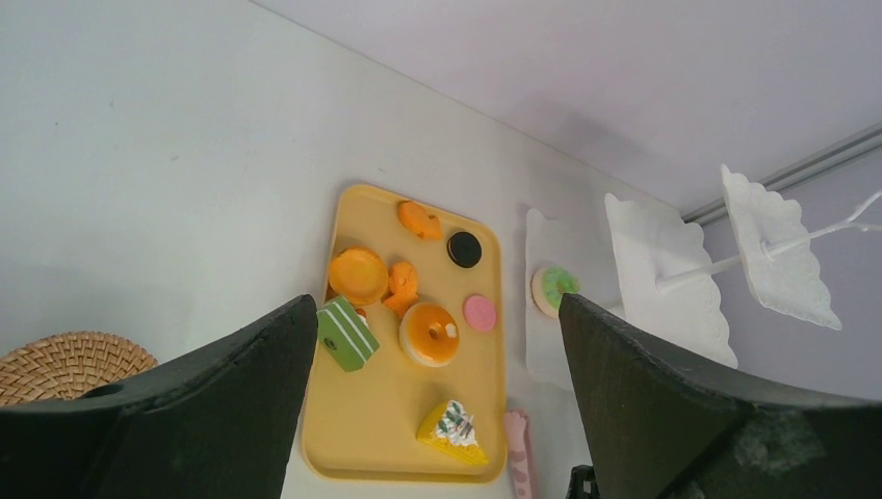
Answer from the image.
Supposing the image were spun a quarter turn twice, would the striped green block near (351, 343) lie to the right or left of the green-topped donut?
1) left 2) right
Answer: 2
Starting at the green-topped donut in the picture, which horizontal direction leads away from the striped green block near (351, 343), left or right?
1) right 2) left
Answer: 1
